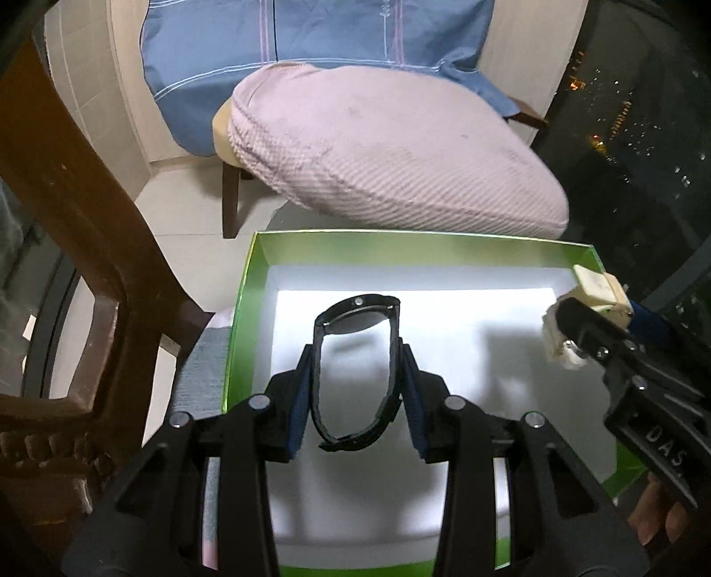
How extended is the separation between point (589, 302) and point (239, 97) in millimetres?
327

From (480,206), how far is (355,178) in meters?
0.10

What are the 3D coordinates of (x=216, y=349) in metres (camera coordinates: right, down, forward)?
(-0.095, 0.046, 0.165)

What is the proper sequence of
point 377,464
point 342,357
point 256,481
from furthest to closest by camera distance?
point 342,357
point 377,464
point 256,481

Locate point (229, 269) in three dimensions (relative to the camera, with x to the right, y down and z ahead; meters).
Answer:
(-0.348, -0.035, 0.698)

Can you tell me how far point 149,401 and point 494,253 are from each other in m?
0.24

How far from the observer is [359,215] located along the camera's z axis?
7.76 inches

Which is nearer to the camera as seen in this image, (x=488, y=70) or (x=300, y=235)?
(x=300, y=235)

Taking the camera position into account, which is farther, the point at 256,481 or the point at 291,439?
the point at 291,439

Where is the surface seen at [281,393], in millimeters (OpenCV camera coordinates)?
(-23, 35, 78)

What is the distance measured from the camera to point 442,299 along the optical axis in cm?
21.6

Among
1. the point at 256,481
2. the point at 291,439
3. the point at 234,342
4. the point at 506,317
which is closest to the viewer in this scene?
the point at 256,481

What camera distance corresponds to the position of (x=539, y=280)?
21.3 cm

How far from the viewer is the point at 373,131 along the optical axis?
215 mm

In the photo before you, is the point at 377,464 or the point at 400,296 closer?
the point at 377,464

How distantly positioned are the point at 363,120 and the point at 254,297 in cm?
18.8

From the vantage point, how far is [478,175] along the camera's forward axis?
0.20 m

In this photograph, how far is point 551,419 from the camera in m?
0.16

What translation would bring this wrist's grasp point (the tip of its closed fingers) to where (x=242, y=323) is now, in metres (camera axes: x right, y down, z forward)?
(-0.059, -0.013, 0.003)

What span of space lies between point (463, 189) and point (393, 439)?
18.7cm

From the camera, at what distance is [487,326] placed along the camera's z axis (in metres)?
0.21

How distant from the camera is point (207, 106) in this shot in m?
0.46

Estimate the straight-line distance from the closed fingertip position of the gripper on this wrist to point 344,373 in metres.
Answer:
0.06

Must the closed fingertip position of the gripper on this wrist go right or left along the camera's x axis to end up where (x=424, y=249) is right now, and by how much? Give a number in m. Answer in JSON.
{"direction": "right", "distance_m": 0.045}

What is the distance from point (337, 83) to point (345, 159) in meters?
0.19

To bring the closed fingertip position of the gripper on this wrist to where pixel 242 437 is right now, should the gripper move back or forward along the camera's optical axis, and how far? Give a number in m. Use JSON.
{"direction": "back", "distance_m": 0.075}

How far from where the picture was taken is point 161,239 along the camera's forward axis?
72.9 cm
